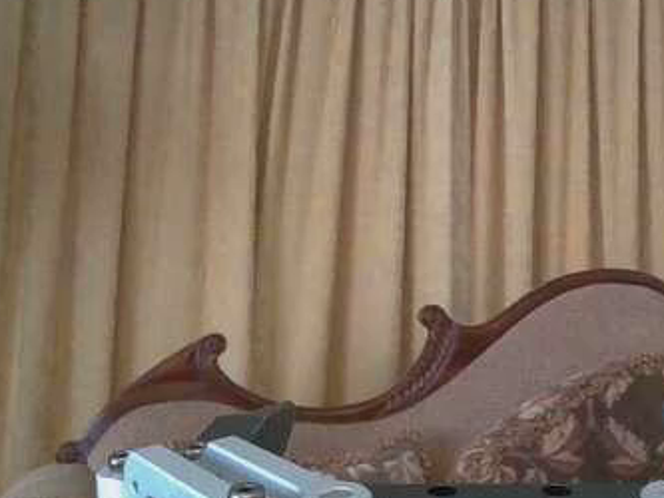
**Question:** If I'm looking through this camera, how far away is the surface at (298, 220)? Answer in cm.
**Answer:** It's 254.6 cm away.

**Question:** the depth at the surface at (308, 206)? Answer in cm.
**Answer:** Depth: 254.2 cm.

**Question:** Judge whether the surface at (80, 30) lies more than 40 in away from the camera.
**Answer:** yes

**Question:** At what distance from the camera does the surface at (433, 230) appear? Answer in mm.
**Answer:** I'd estimate 2529 mm.

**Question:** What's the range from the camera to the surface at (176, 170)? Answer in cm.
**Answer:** 250.5 cm or so.

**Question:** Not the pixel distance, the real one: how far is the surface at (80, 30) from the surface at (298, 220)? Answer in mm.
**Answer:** About 863 mm apart.

